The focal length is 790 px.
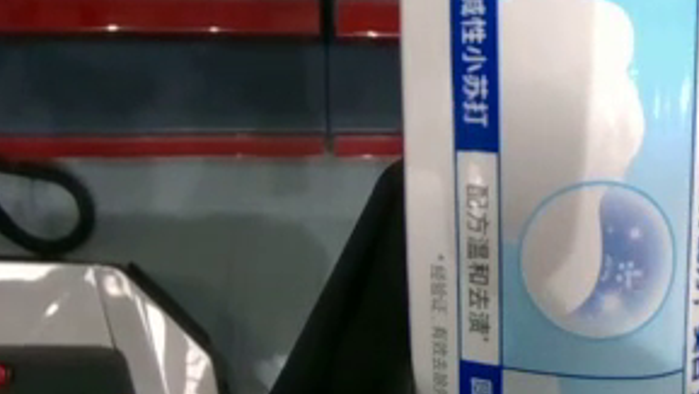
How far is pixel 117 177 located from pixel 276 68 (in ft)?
0.891

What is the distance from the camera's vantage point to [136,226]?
116.1 cm

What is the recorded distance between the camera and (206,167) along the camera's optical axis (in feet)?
3.791

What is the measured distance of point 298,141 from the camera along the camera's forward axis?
109.3cm

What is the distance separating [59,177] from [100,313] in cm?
30.6

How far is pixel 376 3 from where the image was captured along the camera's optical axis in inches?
26.50

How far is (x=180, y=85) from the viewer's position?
1089 millimetres

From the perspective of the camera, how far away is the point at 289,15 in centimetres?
68.7

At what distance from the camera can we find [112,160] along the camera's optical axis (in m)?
1.158

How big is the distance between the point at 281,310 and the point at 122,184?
0.910 ft

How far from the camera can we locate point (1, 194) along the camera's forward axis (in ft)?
3.811

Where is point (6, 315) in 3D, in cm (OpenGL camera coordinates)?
(-36.1, -12.8, -92.0)

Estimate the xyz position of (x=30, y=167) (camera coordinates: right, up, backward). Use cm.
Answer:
(-42.1, 3.8, -115.3)

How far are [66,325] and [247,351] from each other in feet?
1.008

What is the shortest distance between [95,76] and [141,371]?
40.5 cm

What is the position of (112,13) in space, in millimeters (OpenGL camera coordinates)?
(-186, 146, -678)

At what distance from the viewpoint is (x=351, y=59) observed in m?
1.074
